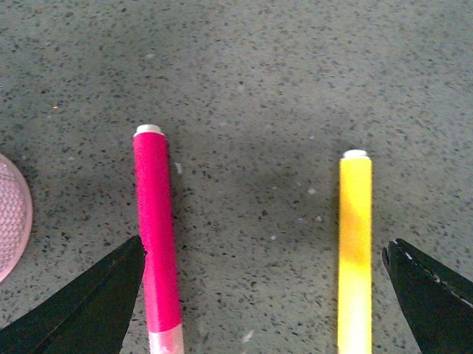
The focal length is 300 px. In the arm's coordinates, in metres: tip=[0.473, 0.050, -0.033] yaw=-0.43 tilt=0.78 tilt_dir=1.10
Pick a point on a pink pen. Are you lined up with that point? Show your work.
Pink pen: at (157, 229)
Going straight down, the gripper lands at: (247, 249)
Error right in the picture: about -0.044 m
Error up in the picture: about 0.007 m
Picture right, in the arm's axes = (cos(yaw), sin(yaw)) = (cos(-0.43), sin(-0.43)) = (0.909, -0.417)
Picture up, in the arm's axes = (-sin(yaw), cos(yaw)) = (0.417, 0.909)
Move = error right * picture right + error up * picture up = -0.044 * (0.909, -0.417) + 0.007 * (0.417, 0.909) = (-0.037, 0.025) m
New position = tip + move = (0.473, 0.050) + (-0.037, 0.025) = (0.436, 0.075) m
Length of the move = sqrt((-0.037)^2 + 0.025^2) = 0.045 m
Lined up (within 0.02 m)? 0.045 >= 0.02, so no
